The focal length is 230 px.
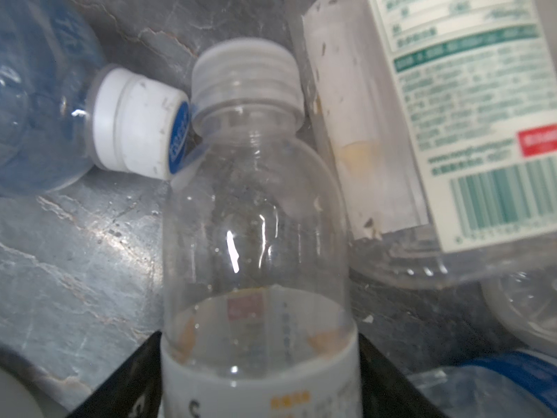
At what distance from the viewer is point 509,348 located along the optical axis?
153 millimetres

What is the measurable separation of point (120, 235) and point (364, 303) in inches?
5.12

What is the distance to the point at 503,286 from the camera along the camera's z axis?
138mm

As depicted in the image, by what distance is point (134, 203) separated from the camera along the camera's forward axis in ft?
0.351

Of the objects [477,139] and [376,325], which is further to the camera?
[376,325]

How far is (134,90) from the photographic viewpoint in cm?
6.6

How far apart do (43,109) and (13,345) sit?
109 millimetres

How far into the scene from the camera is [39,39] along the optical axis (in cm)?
5.6

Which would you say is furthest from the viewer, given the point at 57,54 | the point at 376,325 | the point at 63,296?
the point at 376,325

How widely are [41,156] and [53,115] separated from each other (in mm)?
13

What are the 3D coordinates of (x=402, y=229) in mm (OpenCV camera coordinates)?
(33, 5, 66)

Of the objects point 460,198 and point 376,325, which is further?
point 376,325

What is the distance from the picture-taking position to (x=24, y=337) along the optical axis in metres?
0.098

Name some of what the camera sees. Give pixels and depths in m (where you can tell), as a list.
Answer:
- blue-labelled bottle [11,119]: 0.055 m
- white-labelled bottle [253,232]

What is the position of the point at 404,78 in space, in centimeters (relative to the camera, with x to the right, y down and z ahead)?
(3.3, -3.2, 6.5)

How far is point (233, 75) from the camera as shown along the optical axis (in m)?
0.071

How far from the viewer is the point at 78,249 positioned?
4.02 inches
